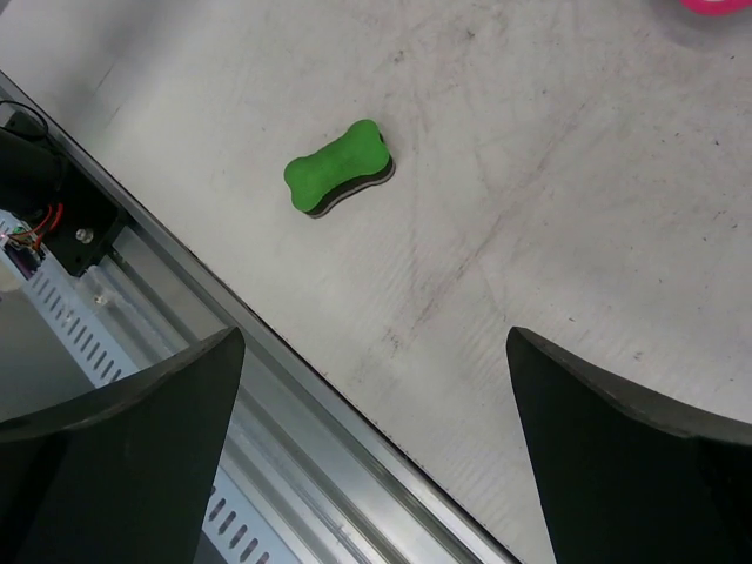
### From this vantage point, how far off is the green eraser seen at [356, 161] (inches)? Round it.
~12in

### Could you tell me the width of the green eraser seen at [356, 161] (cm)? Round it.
~3cm

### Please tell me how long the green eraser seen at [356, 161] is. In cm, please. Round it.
~7cm

